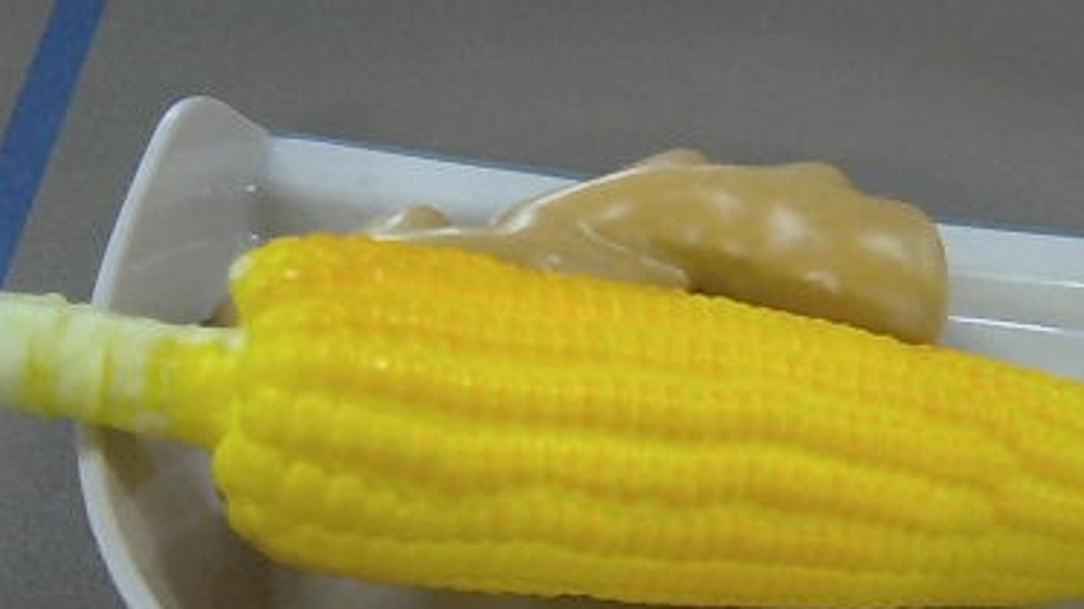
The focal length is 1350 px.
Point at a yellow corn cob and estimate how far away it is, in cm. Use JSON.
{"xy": [413, 413], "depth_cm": 18.1}
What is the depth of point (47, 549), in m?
0.24
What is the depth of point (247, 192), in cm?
26.4
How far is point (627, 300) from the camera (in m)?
0.20
